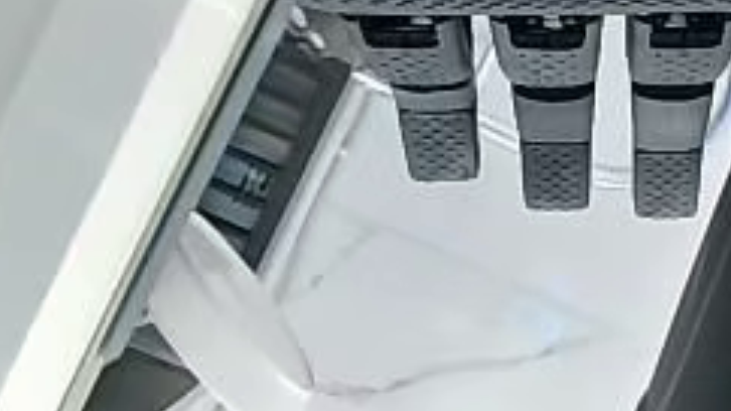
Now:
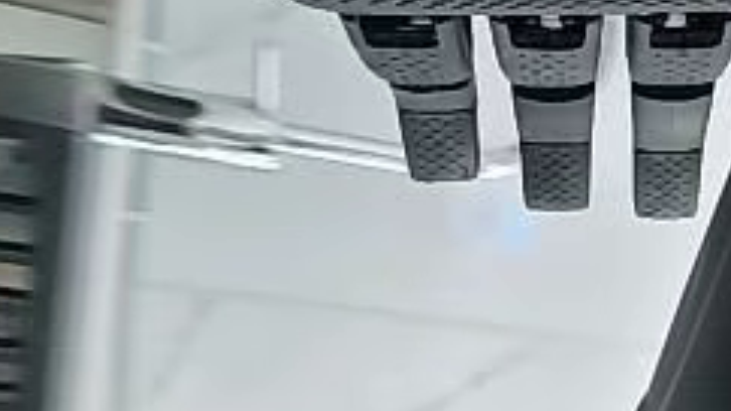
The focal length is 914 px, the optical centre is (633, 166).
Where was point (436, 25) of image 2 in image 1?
on the gripper
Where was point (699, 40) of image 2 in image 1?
on the gripper
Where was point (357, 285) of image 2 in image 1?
[469, 241]
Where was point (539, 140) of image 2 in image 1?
on the gripper
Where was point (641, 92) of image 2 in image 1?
on the gripper
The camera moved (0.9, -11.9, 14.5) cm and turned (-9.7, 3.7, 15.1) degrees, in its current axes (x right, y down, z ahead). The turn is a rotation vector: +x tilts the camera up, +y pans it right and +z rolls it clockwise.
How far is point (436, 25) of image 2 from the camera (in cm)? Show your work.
Match in image 1: it moves with the camera, so can't triangulate
Estimated depth ≈ 12.6 cm
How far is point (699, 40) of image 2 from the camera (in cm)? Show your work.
Match in image 1: it moves with the camera, so can't triangulate
Estimated depth ≈ 13.8 cm
